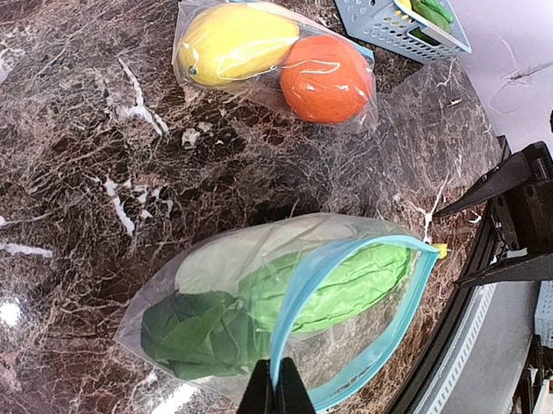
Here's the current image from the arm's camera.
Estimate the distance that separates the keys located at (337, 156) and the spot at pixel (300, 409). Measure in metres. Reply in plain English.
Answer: This photo doesn't show any keys.
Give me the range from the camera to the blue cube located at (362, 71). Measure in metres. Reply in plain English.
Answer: I can't see the blue cube here.
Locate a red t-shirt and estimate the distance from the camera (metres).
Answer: I can't see the red t-shirt here.
What's nearer the camera in this picture, the spot at pixel (296, 157) or the zip-top bag located at (213, 259)? Reply in plain English.
Answer: Comparing the spot at pixel (296, 157) with the zip-top bag located at (213, 259), the nearer to the camera is the zip-top bag located at (213, 259).
Work out how far the spot at pixel (453, 258) is from the camera's viewpoint. Measure in metres. Reply in plain English.
Answer: Judging by eye, the spot at pixel (453, 258) is 0.375 meters from the camera.
What's the distance from my viewpoint to the spot at pixel (43, 55) (metres)? Reply in plain English.
Answer: Judging by eye, the spot at pixel (43, 55) is 0.159 meters from the camera.
Looking at this photo, is the orange-red ball or the spot at pixel (33, 174) farther from where the picture was taken? Reply in plain English.
Answer: Of the orange-red ball and the spot at pixel (33, 174), the camera is farther from the orange-red ball.
